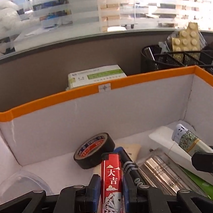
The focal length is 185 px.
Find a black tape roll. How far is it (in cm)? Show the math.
Location: (94, 147)
Edge pixels: (78, 165), (109, 136)
Size in pixels = √((109 − 78)² + (165 − 136)²) = 42 px
Actual size ≈ 5.4 cm
Depth = focal length × actual size / size in pixels = 185 × 5.4 / 42 = 23.8 cm
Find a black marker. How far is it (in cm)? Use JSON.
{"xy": [131, 166], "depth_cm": 20.0}
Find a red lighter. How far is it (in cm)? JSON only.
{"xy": [112, 190], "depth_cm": 13.1}
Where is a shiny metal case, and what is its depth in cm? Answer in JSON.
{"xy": [158, 173], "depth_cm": 19.7}
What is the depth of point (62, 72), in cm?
30.7
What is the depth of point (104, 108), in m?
0.231
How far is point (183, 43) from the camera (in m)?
0.309
